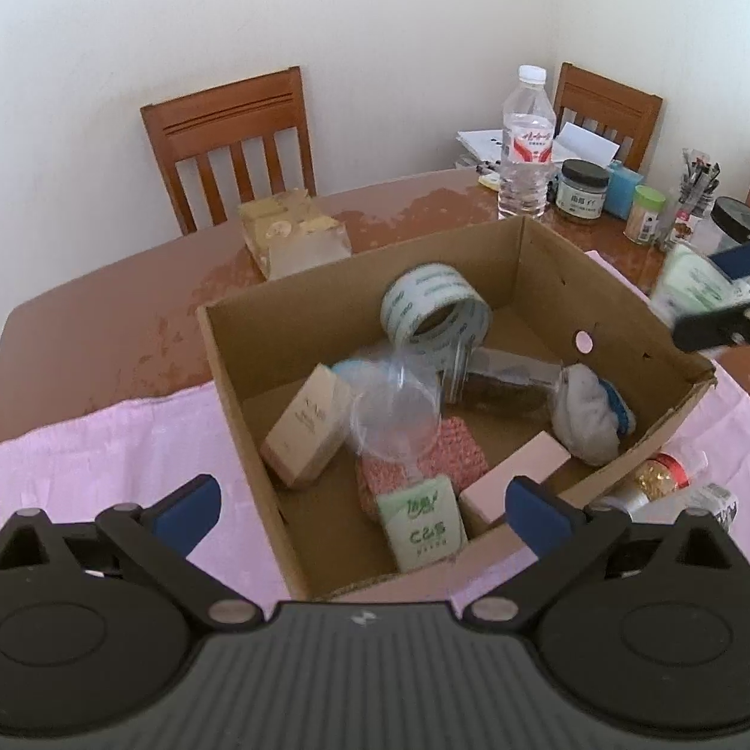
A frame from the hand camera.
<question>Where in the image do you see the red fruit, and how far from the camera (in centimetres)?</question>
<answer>no red fruit in view</answer>
<question>Does the photo show a small green tissue pack?</question>
<answer>yes</answer>
<question>Across, is the beige carton at column 306, row 433 bigger than 8.9 cm?</question>
<answer>no</answer>
<question>Give the pixel coordinates of a dark-lidded jar.</question>
<answer>column 583, row 194</answer>
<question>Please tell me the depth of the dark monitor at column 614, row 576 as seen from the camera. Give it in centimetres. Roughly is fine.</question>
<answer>not found</answer>
